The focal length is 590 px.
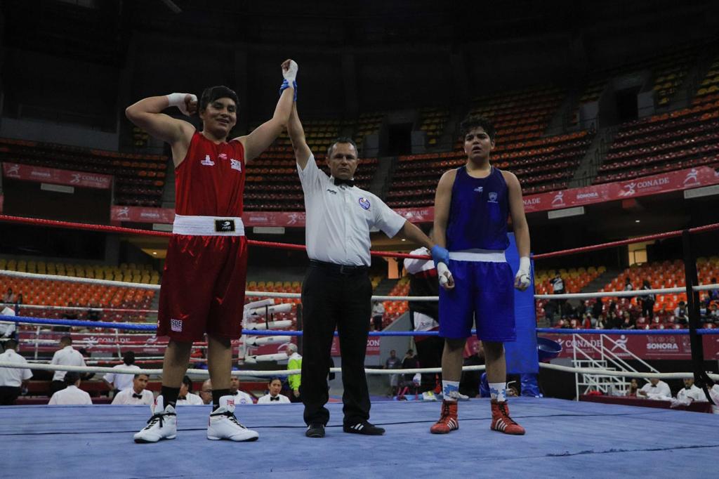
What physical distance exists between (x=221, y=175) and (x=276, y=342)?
505 centimetres

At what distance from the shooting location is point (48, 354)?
8.77 metres

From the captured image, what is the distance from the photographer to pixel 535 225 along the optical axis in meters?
15.9

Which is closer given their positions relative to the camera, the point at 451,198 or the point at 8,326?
the point at 451,198

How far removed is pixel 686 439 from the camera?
2.10m

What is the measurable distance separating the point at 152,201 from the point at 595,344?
1191cm

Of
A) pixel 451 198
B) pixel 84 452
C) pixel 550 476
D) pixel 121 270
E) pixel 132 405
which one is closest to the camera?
pixel 550 476

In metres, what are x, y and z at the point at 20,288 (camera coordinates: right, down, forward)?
(-7.46, 1.07, 13.00)

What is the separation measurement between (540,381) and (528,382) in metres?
4.52

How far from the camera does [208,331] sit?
2.16 metres

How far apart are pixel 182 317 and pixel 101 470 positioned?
635 millimetres

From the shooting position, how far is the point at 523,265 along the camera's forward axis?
98.0 inches

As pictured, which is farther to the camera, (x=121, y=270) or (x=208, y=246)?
(x=121, y=270)

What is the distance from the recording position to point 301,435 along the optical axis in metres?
2.22

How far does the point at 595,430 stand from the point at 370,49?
16.4 m

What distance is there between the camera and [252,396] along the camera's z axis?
22.5 ft

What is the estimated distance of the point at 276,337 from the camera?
287 inches

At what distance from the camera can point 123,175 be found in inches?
642

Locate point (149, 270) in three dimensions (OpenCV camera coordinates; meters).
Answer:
(-5.79, 0.84, 16.31)

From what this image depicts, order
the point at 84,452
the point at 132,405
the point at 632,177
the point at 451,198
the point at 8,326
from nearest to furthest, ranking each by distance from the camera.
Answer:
the point at 84,452 < the point at 451,198 < the point at 132,405 < the point at 8,326 < the point at 632,177

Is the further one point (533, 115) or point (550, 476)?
point (533, 115)

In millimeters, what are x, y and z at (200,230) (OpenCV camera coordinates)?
(-573, -32, 2127)

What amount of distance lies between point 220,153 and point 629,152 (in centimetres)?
1365
